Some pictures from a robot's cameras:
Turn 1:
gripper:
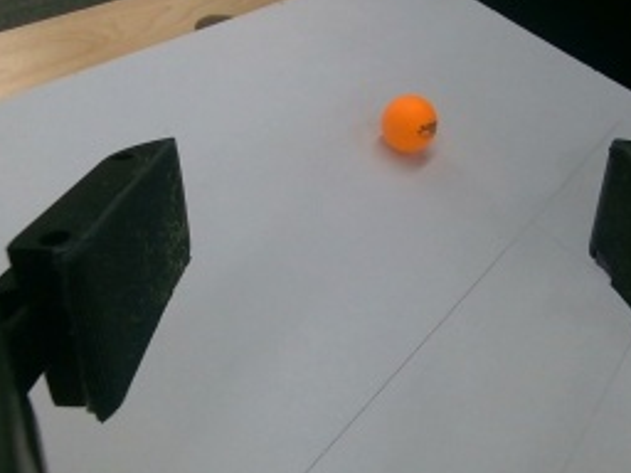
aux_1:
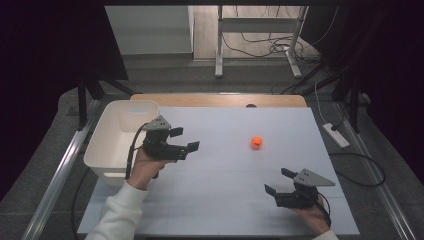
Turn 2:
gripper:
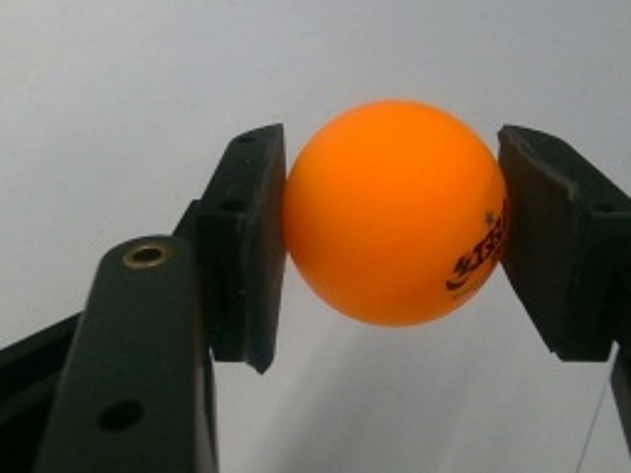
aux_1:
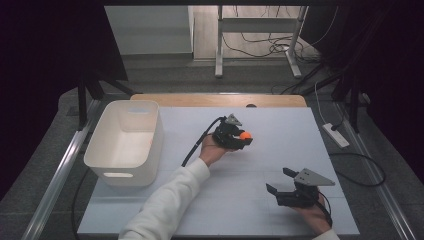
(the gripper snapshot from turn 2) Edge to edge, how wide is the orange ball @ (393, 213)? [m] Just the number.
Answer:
0.037
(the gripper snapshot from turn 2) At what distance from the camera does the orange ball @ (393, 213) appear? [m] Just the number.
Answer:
0.078
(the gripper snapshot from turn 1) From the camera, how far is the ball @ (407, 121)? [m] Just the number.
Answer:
0.366
